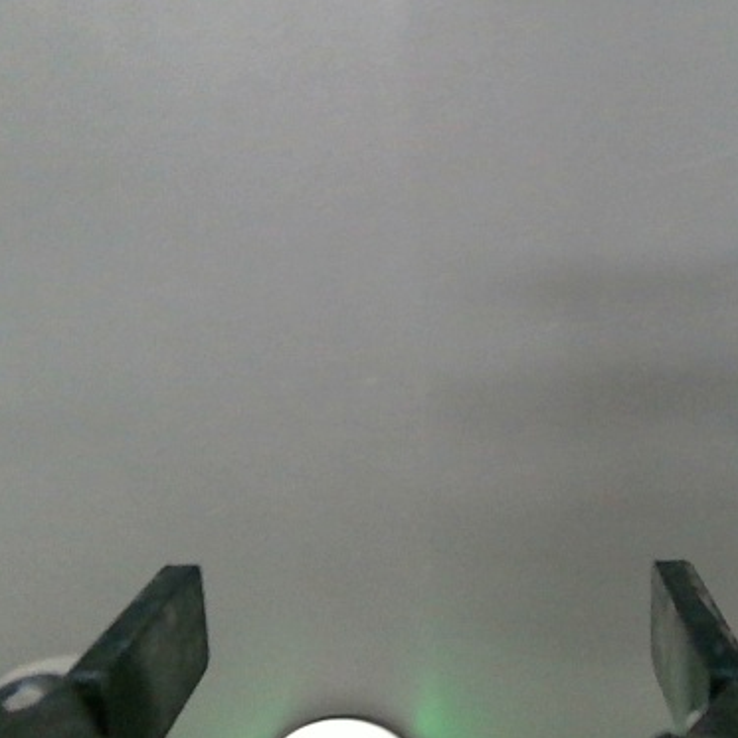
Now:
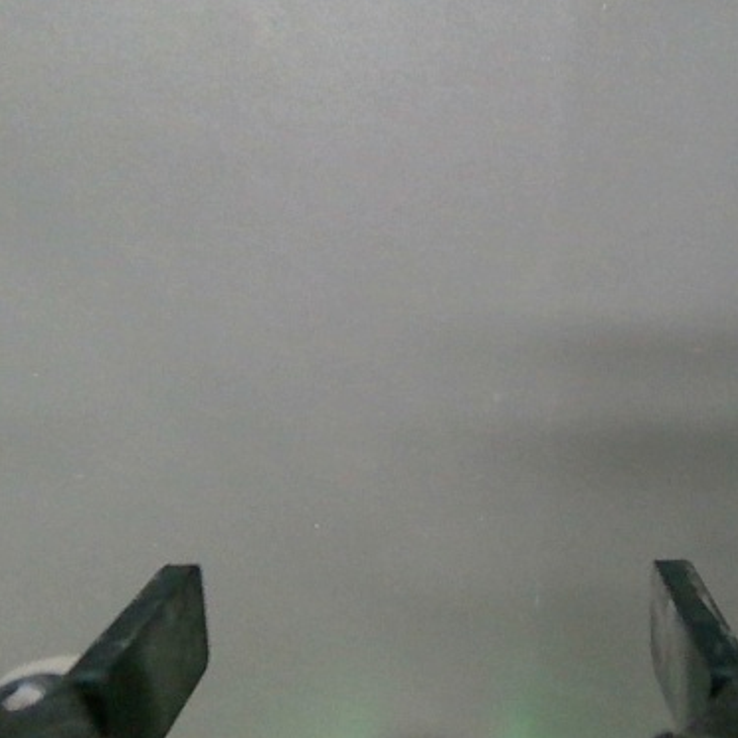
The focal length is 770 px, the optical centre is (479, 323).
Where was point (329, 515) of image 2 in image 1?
[226, 500]
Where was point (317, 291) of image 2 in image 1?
[190, 293]
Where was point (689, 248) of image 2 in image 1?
[538, 230]
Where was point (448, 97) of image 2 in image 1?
[294, 102]
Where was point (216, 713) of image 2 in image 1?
hidden
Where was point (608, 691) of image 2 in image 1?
[504, 640]
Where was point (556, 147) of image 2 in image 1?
[403, 143]
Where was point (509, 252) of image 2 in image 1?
[368, 245]
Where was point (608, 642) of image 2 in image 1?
[499, 596]
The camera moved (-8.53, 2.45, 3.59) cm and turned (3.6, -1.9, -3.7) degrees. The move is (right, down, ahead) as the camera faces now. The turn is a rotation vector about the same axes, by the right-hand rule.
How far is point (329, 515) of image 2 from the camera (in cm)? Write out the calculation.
Match in image 1: (226, 500)
Lens distortion: small
With the camera's turn undone = (226, 500) rotated by (-3.6, 1.9, 3.7) degrees = (238, 533)
Parallax in x = 238 - 329 = -91 px
Pixels from centre = 238 - 479 = -241 px
Depth = (focal length * move right - pixels from centre * move ahead) / parallax = (770 * (-8.53) - (-241) * 3.59) / (-91) = (-6568.1 - (-865.19)) / (-91) = -5702.91 / (-91) = 62.7 cm
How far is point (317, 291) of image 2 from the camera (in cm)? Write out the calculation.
Match in image 1: (190, 293)
Lens distortion: small
With the camera's turn undone = (190, 293) rotated by (-3.6, 1.9, 3.7) degrees = (220, 324)
Parallax in x = 220 - 317 = -97 px
Pixels from centre = 220 - 479 = -259 px
Depth = (focal length * move right - pixels from centre * move ahead) / parallax = (770 * (-8.53) - (-259) * 3.59) / (-97) = (-6568.1 - (-929.81)) / (-97) = -5638.29 / (-97) = 58.1 cm
